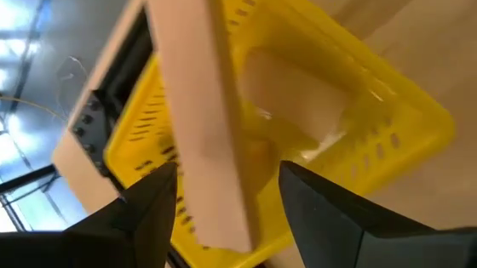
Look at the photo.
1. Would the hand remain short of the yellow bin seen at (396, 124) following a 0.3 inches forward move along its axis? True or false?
True
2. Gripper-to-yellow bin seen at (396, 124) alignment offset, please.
Right: 2.9 inches and up: 0.6 inches
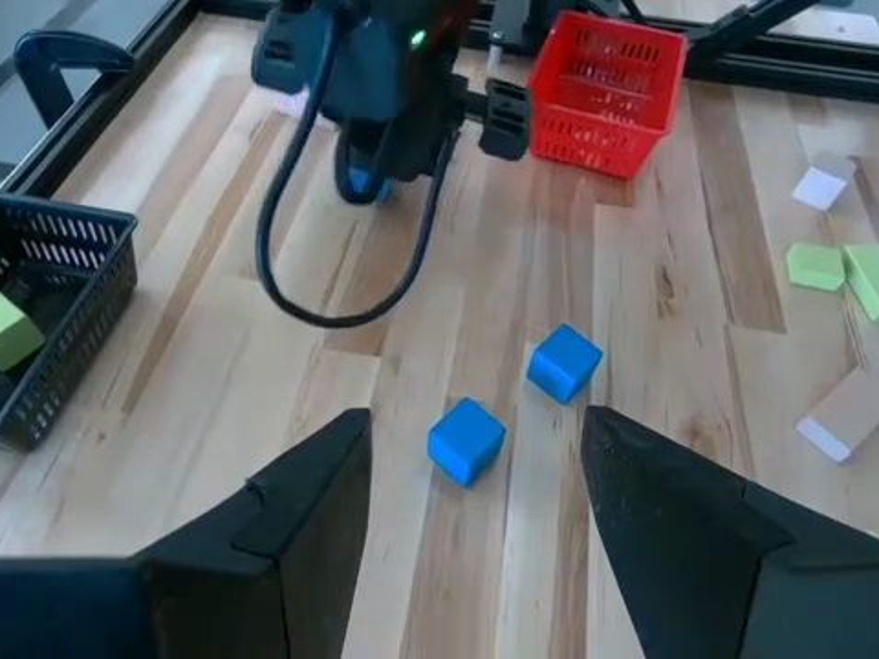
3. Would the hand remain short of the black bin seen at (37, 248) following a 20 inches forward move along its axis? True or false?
False
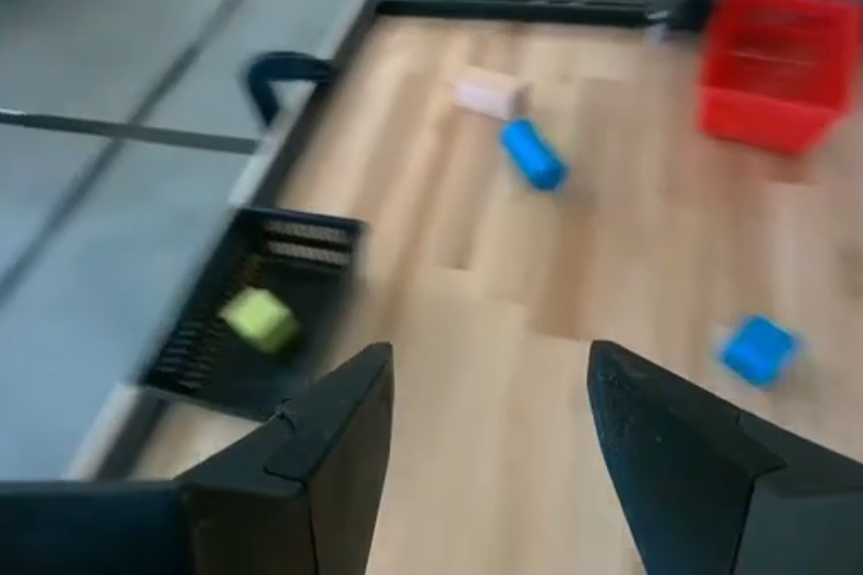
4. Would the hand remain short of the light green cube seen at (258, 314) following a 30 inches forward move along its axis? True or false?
False
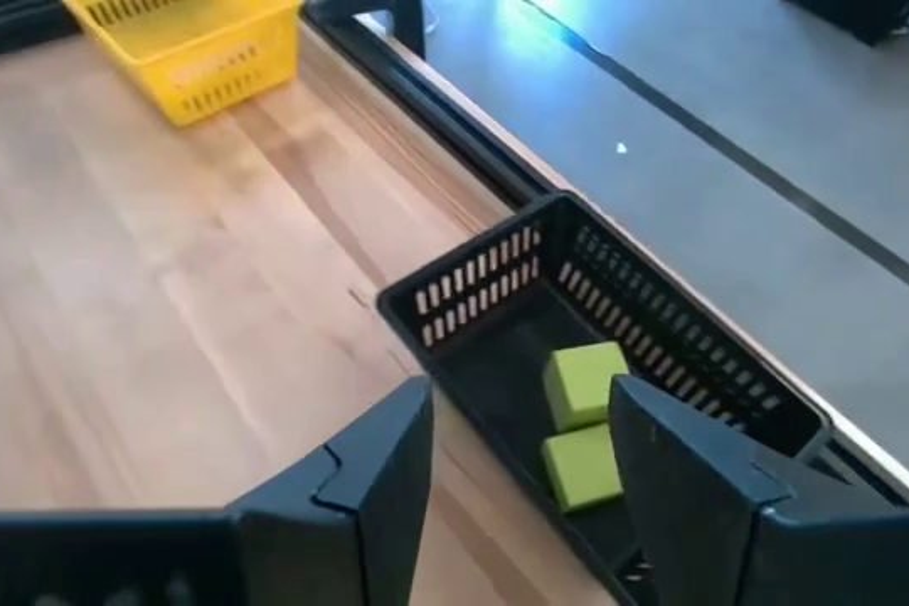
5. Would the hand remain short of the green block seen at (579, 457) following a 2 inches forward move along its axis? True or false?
True
